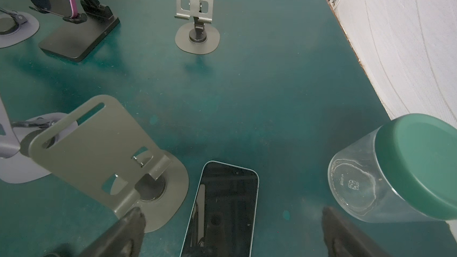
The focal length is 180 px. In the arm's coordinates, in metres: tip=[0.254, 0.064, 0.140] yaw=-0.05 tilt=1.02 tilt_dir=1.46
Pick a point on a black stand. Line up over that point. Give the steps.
Black stand: pixel (72, 41)
Where the gripper would land: (219, 225)
Error right in the image ≈ -0.255 m
Error up in the image ≈ 0.249 m
Image right, in the arm's axes = (cos(yaw), sin(yaw)) = (cos(-0.05), sin(-0.05)) = (0.999, -0.050)
Image up, in the arm's axes = (-sin(yaw), cos(yaw)) = (0.050, 0.999)
Move = error right × image right + error up × image up = -0.255 × (0.999, -0.050) + 0.249 × (0.050, 0.999) = (-0.242, 0.262) m
Target = tip + move = (0.254, 0.064) + (-0.242, 0.262) = (0.012, 0.326) m
Length of the move = √((-0.242)² + 0.262²) = 0.357 m
Lined up before the move (within 0.02 m)? 0.357 ≥ 0.02, so no
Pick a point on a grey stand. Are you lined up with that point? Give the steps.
Grey stand: pixel (95, 155)
Where the gripper would land: (219, 225)
Error right in the image ≈ -0.099 m
Error up in the image ≈ 0.040 m
Image right, in the arm's axes = (cos(yaw), sin(yaw)) = (cos(-0.05), sin(-0.05)) = (0.999, -0.050)
Image up, in the arm's axes = (-sin(yaw), cos(yaw)) = (0.050, 0.999)
Move = error right × image right + error up × image up = -0.099 × (0.999, -0.050) + 0.040 × (0.050, 0.999) = (-0.097, 0.045) m
Target = tip + move = (0.254, 0.064) + (-0.097, 0.045) = (0.157, 0.109) m
Length of the move = √((-0.097)² + 0.045²) = 0.107 m
Lined up (within 0.02 m)? 0.107 ≥ 0.02, so no
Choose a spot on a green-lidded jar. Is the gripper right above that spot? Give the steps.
Green-lidded jar: pixel (407, 174)
Where the gripper would land: (219, 225)
Error right in the image ≈ 0.143 m
Error up in the image ≈ 0.030 m
Image right, in the arm's axes = (cos(yaw), sin(yaw)) = (cos(-0.05), sin(-0.05)) = (0.999, -0.050)
Image up, in the arm's axes = (-sin(yaw), cos(yaw)) = (0.050, 0.999)
Move = error right × image right + error up × image up = 0.143 × (0.999, -0.050) + 0.030 × (0.050, 0.999) = (0.144, 0.023) m
Target = tip + move = (0.254, 0.064) + (0.144, 0.023) = (0.398, 0.087) m
Length of the move = √(0.144² + 0.023²) = 0.146 m
Lined up (within 0.02 m)? 0.146 ≥ 0.02, so no
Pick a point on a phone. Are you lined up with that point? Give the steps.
Phone: pixel (216, 250)
Where the gripper would land: (219, 225)
Error right in the image ≈ -0.003 m
Error up in the image ≈ -0.020 m
Image right, in the arm's axes = (cos(yaw), sin(yaw)) = (cos(-0.05), sin(-0.05)) = (0.999, -0.050)
Image up, in the arm's axes = (-sin(yaw), cos(yaw)) = (0.050, 0.999)
Move = error right × image right + error up × image up = -0.003 × (0.999, -0.050) + (-0.020) × (0.050, 0.999) = (-0.004, -0.020) m
Target = tip + move = (0.254, 0.064) + (-0.004, -0.020) = (0.250, 0.044) m
Length of the move = √((-0.004)² + (-0.020)²) = 0.02040 m
Lined up (within 0.02 m)? 0.02040 ≥ 0.02, so no
